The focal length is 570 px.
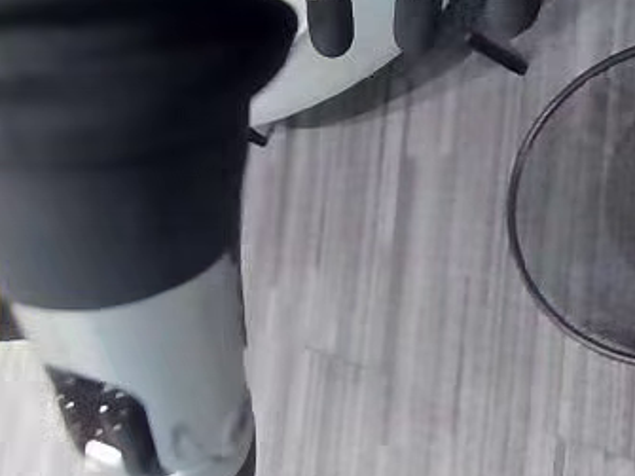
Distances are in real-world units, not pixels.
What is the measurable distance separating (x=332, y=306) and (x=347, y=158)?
260mm

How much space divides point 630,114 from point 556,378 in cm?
31.3

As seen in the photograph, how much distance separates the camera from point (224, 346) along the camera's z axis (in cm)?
6.4

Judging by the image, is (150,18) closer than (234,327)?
Yes

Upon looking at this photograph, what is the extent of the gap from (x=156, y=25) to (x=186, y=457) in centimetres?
4.7

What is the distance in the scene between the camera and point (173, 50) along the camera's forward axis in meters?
0.045

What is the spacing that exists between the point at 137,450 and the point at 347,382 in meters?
0.918

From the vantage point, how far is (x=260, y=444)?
3.682 feet

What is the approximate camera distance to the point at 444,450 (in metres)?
0.794

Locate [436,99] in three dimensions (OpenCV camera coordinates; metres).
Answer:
(0.180, -0.211, 0.863)

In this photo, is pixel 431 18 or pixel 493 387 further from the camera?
pixel 493 387

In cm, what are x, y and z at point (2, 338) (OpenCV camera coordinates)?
(-67.9, 21.3, 127.3)

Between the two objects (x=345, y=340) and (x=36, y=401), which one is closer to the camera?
(x=345, y=340)

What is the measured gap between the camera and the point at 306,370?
1042 mm

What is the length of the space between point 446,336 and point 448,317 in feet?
0.085

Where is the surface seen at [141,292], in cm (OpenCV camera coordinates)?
(-1.7, 0.5, 5.5)

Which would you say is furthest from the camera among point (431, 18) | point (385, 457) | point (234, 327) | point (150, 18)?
point (385, 457)

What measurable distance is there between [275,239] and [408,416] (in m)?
0.458

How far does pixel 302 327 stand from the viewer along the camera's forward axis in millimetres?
1067

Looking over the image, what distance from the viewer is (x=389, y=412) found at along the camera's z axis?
2.873ft

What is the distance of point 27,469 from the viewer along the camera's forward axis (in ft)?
7.046

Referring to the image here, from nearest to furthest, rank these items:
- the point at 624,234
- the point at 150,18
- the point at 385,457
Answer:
the point at 150,18 → the point at 624,234 → the point at 385,457

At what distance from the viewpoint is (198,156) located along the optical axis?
52 millimetres
